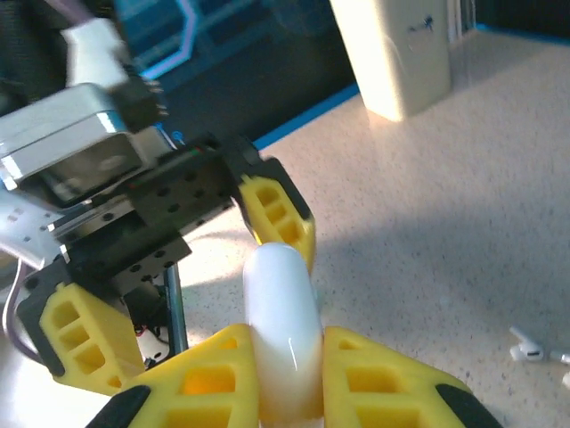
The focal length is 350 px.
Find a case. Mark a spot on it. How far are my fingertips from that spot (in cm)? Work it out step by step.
Where the fingertips would meet: at (291, 347), depth ~ 9.3 cm
Case: at (283, 321), depth ~ 8.8 cm
Forward = object depth - fingertip depth = 8.8 - 9.3 = -0.5 cm
Right of the fingertips ~ -0.2 cm
Down from the fingertips ~ -0.8 cm
Distance = sqrt(forward**2 + right**2 + down**2) = sqrt((-0.5)**2 + (-0.2)**2 + (-0.8)**2) = 1.0 cm
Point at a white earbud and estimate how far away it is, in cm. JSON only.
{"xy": [525, 350], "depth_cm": 28.0}
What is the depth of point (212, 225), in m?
0.590
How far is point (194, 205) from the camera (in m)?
0.202
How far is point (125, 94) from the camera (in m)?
0.133
